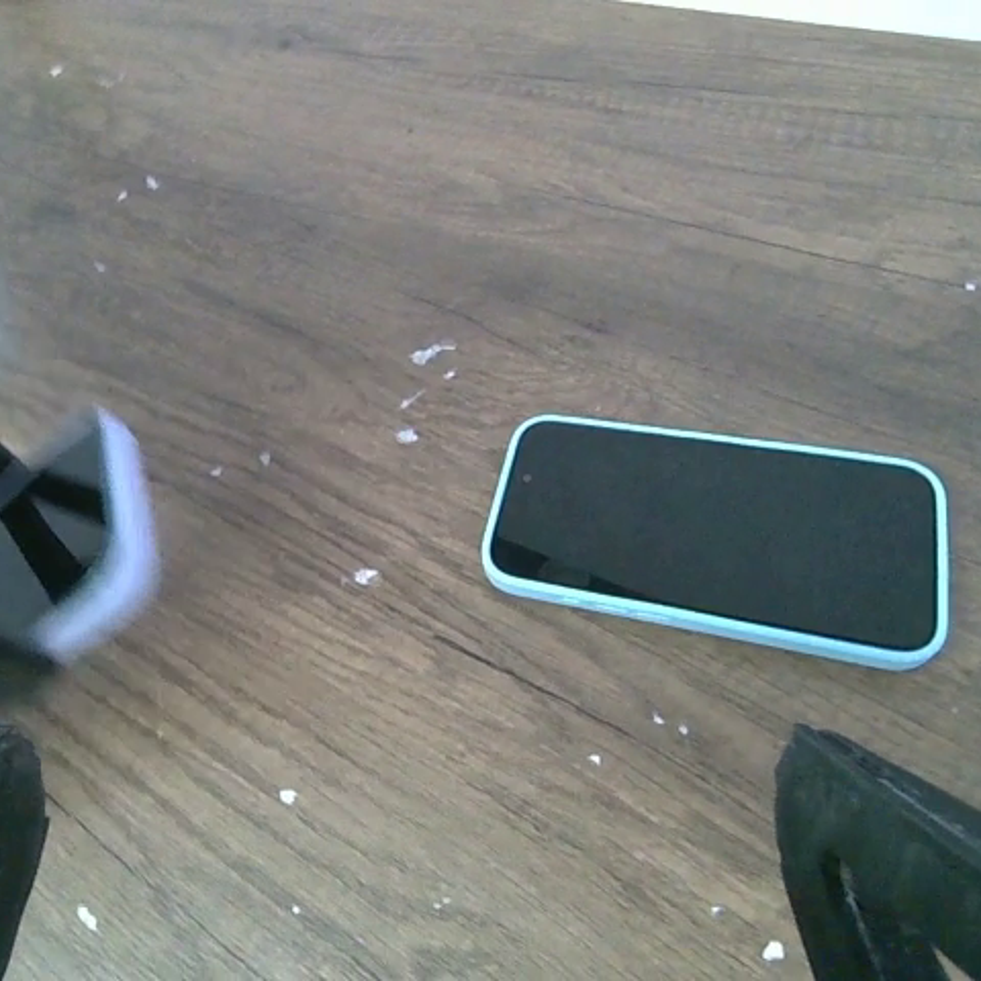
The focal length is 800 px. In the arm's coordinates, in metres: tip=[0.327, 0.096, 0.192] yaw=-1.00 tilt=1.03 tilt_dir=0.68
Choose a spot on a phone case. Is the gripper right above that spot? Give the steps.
Phone case: at (749, 632)
Spot straight below the gripper: (509, 919)
Gap right in the picture ≈ 0.084 m
Gap up in the picture ≈ 0.083 m
Picture right, in the arm's axes = (cos(yaw), sin(yaw)) = (cos(-1.00), sin(-1.00)) = (0.540, -0.841)
Picture up, in the arm's axes = (-sin(yaw), cos(yaw)) = (0.841, 0.540)
Move = gap right × picture right + gap up × picture up = 0.084 × (0.540, -0.841) + 0.083 × (0.841, 0.540) = (0.115, -0.026) m
New position = tip + move = (0.327, 0.096) + (0.115, -0.026) = (0.442, 0.070) m
Distance to move = √(0.115² + (-0.026)²) = 0.118 m
Lined up (within 0.02 m)? 0.118 ≥ 0.02, so no
